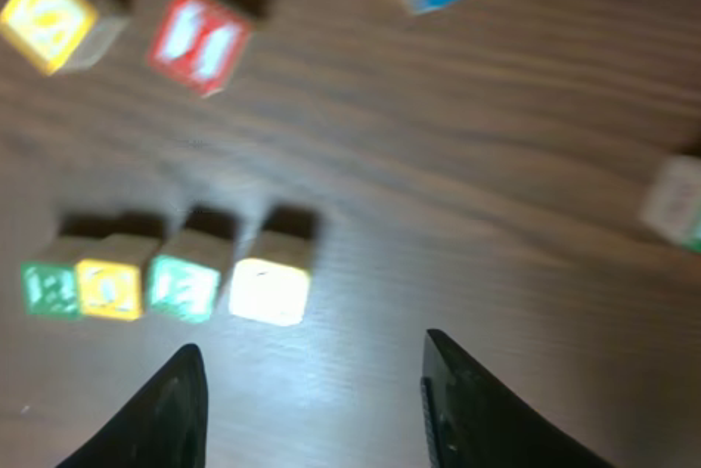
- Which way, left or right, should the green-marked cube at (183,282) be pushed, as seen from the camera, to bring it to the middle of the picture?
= right
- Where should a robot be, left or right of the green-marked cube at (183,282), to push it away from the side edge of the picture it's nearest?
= left
